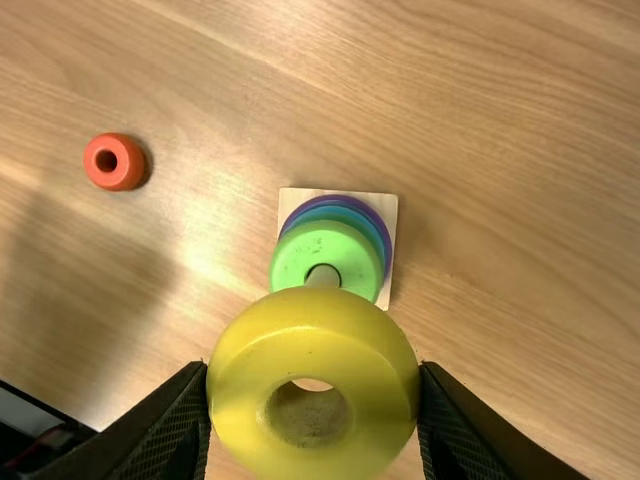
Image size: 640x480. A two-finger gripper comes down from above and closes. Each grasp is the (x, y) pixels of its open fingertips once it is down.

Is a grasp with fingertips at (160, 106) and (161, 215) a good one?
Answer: No

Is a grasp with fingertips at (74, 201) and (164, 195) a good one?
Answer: No

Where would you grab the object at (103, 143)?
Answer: [[119, 203], [121, 120]]

